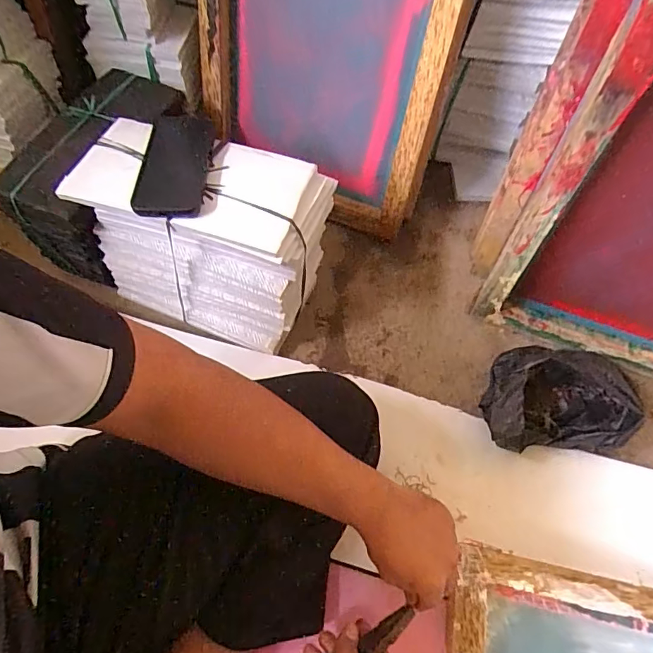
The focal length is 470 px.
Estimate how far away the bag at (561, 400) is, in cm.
65.7
